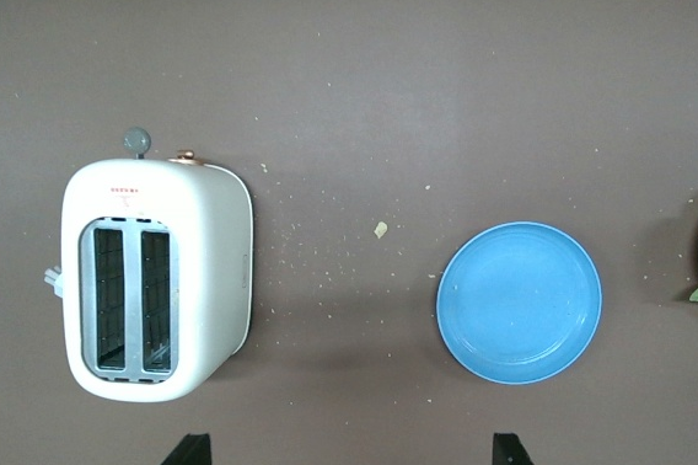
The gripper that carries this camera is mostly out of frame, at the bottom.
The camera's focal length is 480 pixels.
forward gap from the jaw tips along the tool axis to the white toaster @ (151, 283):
27.3 centimeters.
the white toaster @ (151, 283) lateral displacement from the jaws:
Left 20.3 centimeters.
